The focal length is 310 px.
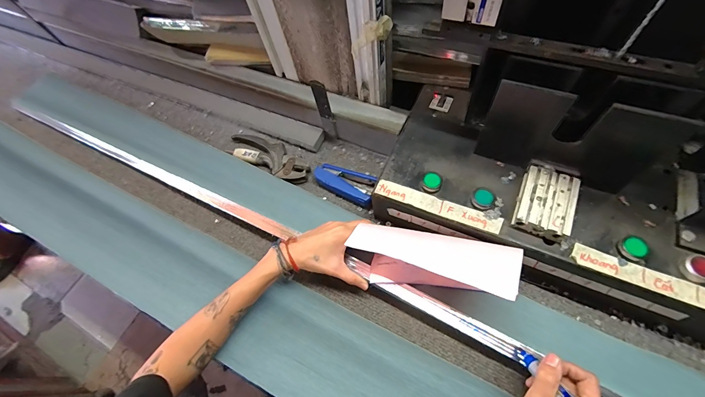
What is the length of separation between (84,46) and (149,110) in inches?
12.66

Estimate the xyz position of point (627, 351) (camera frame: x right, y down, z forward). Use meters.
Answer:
(0.338, 0.188, 0.382)

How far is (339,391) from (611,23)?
54.0 centimetres

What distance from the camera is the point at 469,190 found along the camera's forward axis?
419 millimetres

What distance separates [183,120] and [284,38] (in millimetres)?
321

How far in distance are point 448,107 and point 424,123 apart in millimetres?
56

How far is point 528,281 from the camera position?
0.437 m

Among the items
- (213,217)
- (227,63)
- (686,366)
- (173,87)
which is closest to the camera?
(686,366)

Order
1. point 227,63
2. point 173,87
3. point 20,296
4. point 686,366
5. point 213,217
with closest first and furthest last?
point 686,366 → point 213,217 → point 227,63 → point 173,87 → point 20,296

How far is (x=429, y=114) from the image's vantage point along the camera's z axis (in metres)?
0.493

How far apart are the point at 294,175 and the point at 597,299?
0.480m

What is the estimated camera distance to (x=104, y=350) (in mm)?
1528

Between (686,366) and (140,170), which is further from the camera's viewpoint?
(140,170)

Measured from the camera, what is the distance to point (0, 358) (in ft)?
3.865

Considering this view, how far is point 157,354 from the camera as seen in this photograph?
1.237 feet

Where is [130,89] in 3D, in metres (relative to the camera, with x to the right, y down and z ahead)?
(-0.537, -0.264, 0.753)

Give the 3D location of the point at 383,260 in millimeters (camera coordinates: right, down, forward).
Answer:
(43, 86, 434)

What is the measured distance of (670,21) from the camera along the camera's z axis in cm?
31.7

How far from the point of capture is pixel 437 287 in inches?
16.74

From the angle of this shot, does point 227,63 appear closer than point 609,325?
No

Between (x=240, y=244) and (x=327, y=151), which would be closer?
(x=240, y=244)

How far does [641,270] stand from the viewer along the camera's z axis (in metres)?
0.353

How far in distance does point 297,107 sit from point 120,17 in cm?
49.9
